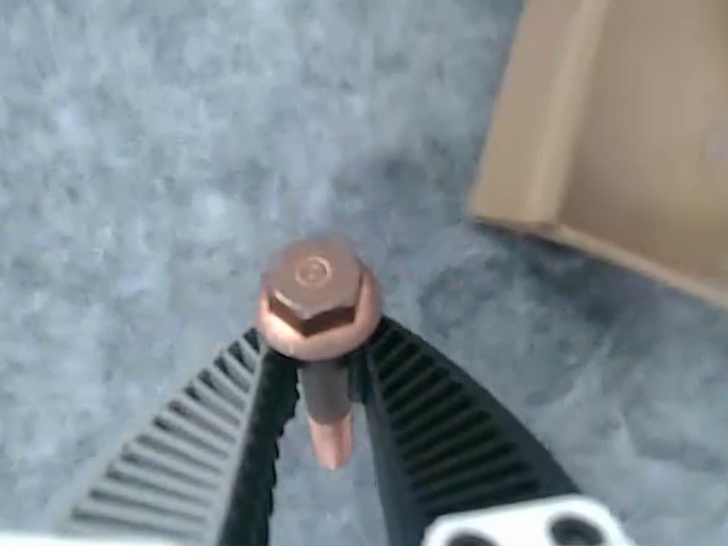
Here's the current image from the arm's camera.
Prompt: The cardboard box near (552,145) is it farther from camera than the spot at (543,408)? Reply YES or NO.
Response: NO

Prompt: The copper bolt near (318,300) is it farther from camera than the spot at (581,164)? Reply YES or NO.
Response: NO

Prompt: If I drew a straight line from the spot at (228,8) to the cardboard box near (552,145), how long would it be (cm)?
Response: 8 cm

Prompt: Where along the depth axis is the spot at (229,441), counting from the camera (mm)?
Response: 94 mm

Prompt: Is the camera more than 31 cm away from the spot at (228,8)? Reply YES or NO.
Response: NO

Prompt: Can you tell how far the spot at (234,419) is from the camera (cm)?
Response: 10 cm

